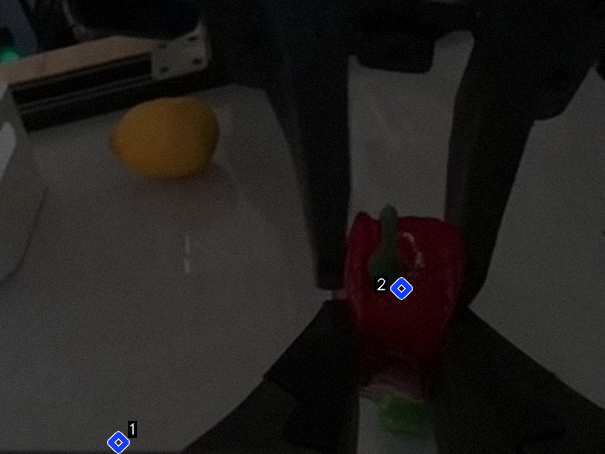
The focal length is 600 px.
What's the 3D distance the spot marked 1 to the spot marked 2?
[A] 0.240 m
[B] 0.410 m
A
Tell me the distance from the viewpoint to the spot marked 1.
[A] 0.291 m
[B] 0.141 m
A
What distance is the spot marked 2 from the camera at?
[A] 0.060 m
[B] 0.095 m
B
